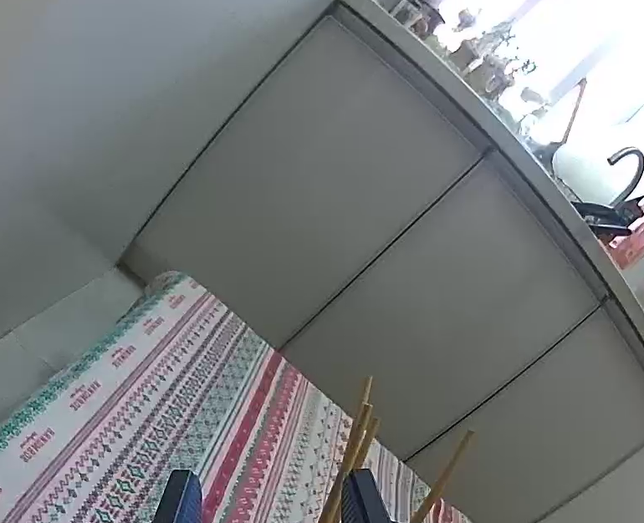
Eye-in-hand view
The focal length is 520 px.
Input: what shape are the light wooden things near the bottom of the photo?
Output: they're long, thin sticks.
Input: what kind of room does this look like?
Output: it looks like a kitchen, with plain cabinets under a counter.
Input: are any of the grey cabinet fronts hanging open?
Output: no, the cabinet fronts in view are all closed.
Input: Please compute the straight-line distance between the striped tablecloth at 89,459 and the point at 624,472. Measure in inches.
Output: 48.6 inches
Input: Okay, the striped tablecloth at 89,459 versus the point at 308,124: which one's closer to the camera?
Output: the striped tablecloth at 89,459
